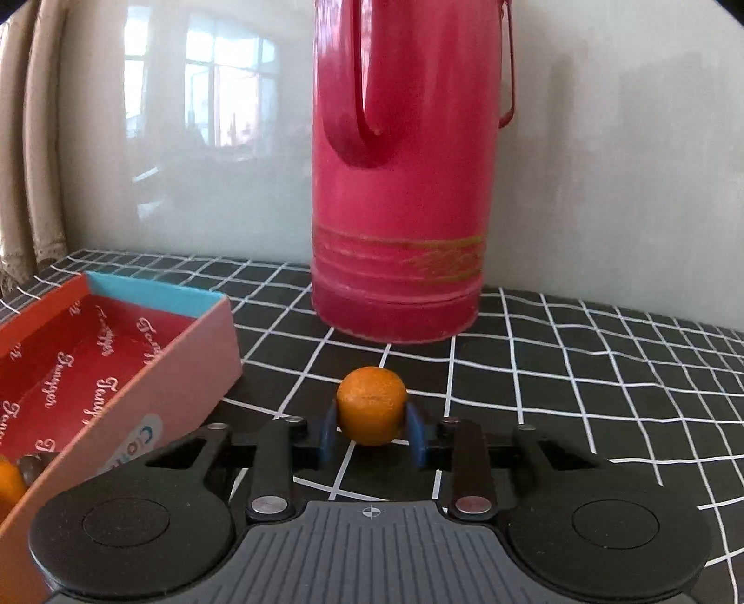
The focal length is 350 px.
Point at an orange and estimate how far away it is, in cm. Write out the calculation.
Position in the image: (370, 397)
Edge pixels: (371, 366), (371, 445)
Size in pixels = 445 − 366 = 79 px
True size ≈ 3.2 cm
Depth = focal length × true size ÷ size in pixels = 350 × 3.2 ÷ 79 = 14.2 cm
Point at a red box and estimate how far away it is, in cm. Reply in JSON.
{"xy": [112, 368], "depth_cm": 20.3}
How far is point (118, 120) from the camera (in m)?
0.37
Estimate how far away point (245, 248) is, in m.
0.42
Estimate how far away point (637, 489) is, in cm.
4.9
